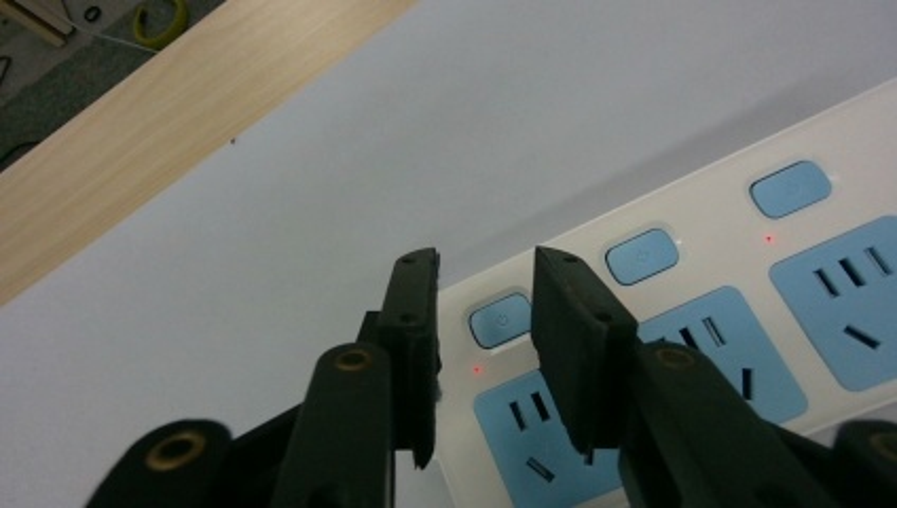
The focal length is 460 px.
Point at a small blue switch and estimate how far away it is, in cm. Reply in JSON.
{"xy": [500, 320], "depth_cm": 13.0}
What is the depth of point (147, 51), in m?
1.305
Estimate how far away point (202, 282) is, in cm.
19.0
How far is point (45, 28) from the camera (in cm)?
133.3
